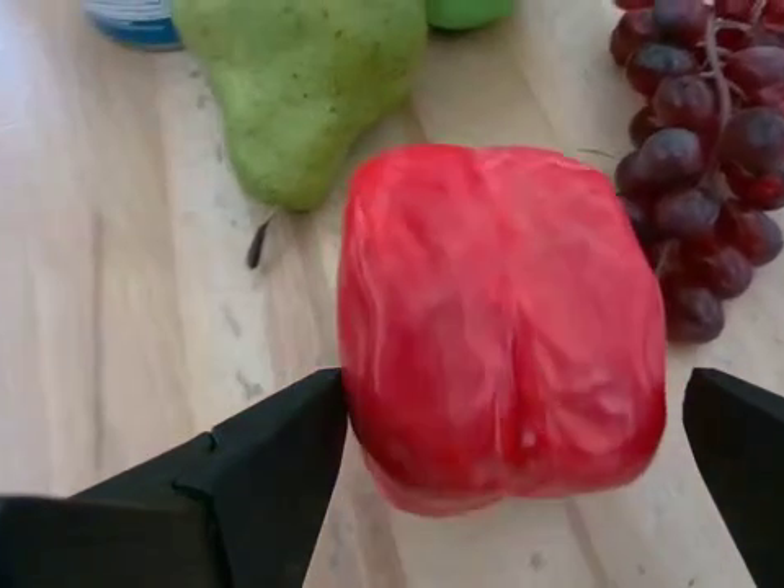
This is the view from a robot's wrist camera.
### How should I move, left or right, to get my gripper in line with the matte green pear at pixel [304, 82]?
left

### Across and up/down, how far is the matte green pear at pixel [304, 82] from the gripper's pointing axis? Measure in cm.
5.6 left and 6.0 up

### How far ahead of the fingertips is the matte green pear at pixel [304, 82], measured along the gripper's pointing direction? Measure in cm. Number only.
7.0

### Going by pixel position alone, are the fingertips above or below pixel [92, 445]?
above

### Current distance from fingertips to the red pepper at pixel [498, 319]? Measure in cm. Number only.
2.0

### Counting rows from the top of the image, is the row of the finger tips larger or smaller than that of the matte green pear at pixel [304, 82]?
larger

